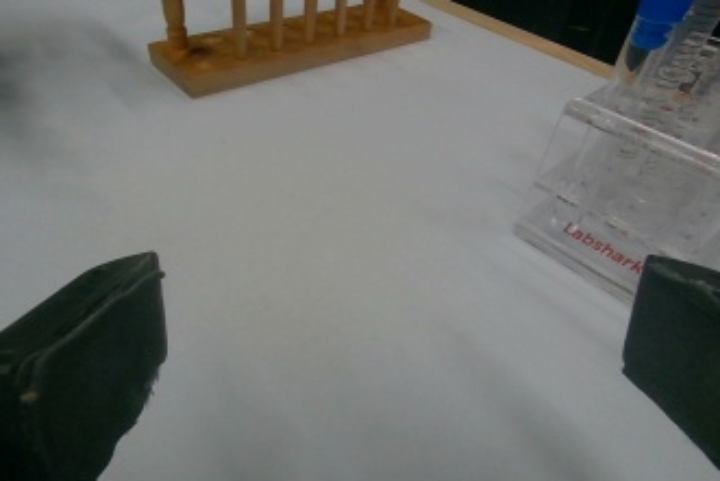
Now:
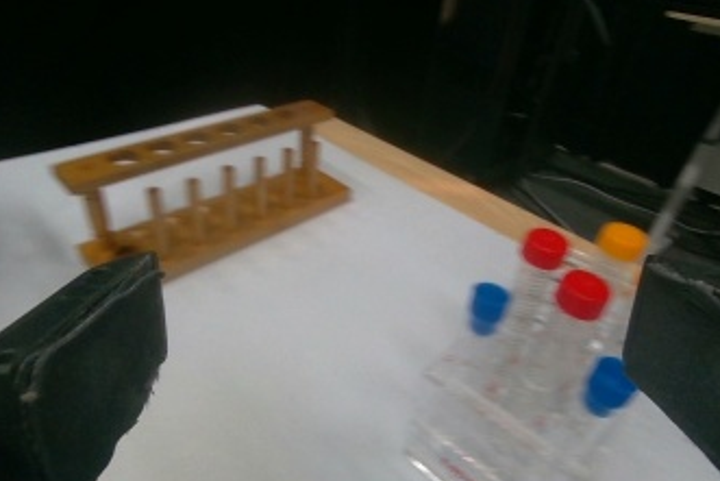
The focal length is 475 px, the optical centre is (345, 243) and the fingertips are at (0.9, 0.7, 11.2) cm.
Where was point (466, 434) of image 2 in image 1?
[605, 188]
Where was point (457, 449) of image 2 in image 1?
[589, 209]
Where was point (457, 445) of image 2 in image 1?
[590, 204]
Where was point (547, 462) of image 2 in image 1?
out of view
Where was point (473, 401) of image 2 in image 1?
[633, 131]
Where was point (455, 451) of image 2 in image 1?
[585, 213]
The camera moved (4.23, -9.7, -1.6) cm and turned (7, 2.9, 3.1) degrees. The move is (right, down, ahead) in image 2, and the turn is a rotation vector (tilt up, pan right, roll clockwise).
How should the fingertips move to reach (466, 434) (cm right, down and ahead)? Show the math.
Match in image 1: (605, 188)
Lens distortion: small
With the camera's turn undone = (605, 188) rotated by (-7, -2.9, -3.1) degrees = (571, 234)
Shift in y = 234 - 434 = -200 px
Pixels from centre = 234 - 243 = -9 px
Depth = (focal length · move down - pixels from centre · move ahead) / shift = (475 · (-9.7) - (-9) · (-1.6)) / (-200) = (-4607.5 - 14.4) / (-200) = -4621.9 / (-200) = 23.1 cm
Right of the camera = (x - centre x) · depth / focal length = (466 - 345) · 23.1 / 475 = 5.9 cm
Down from the camera = (y - centre y) · depth / focal length = (434 - 243) · 23.1 / 475 = 9.3 cm
Offset = (right, down, depth) - fingertips = (5.9, 9.3, 23.1) - (0.9, 0.7, 11.2) = (5.0, 8.6, 11.9) cm
Would closing now pinch that exact spot? no
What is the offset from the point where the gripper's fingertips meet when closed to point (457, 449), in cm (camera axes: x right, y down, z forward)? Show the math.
Match in image 1: (589, 209)
Lens distortion: small
With the camera's turn undone = (589, 209) rotated by (-7, -2.9, -3.1) degrees = (558, 255)
Shift in y = 255 - 449 = -194 px
Pixels from centre = 255 - 243 = 12 px
Depth = (focal length · move down - pixels from centre · move ahead) / shift = (475 · (-9.7) - 12 · (-1.6)) / (-194) = (-4607.5 - (-19.2)) / (-194) = -4588.3 / (-194) = 23.7 cm
Right of the camera ≈ 5.7 cm
Down from the camera ≈ 10.4 cm
Offset = (right, down, depth) - fingertips = (5.7, 10.4, 23.7) - (0.9, 0.7, 11.2) = (4.8, 9.7, 12.5) cm
Would closing now pinch that exact spot? no
